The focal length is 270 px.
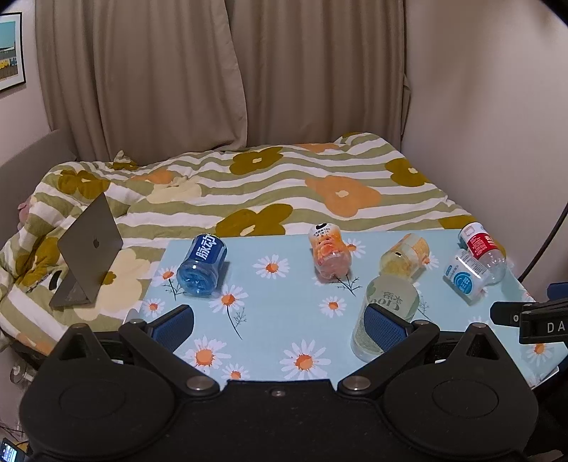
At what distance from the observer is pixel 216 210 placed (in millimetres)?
953

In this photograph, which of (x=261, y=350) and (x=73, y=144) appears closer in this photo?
(x=261, y=350)

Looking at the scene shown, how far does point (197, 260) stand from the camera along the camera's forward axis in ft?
1.25

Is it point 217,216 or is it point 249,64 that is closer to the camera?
point 217,216

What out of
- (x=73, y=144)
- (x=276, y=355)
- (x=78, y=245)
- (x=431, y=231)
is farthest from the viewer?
(x=73, y=144)

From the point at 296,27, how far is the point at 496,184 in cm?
123.1

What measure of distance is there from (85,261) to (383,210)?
0.96 metres

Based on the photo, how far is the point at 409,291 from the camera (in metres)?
0.26

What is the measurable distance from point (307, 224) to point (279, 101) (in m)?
0.94

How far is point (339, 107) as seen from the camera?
1.42m

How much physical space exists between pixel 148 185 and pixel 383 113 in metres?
1.36

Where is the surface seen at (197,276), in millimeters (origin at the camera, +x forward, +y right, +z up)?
(381, -119, -44)

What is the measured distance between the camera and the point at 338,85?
4.345ft

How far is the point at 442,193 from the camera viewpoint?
911 millimetres

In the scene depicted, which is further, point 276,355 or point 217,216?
point 217,216

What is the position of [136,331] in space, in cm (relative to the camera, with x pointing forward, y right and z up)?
(8.4, -5.2, -3.1)

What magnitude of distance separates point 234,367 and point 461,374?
306mm

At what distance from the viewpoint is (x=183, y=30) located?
953 millimetres

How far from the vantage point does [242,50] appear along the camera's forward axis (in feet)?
3.57

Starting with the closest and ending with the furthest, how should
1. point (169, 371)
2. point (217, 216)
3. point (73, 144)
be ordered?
1. point (169, 371)
2. point (217, 216)
3. point (73, 144)

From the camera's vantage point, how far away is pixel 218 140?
1373mm

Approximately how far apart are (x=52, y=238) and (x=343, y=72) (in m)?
1.67

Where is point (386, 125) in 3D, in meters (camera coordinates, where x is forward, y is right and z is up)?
(1.418, 0.672, 0.748)
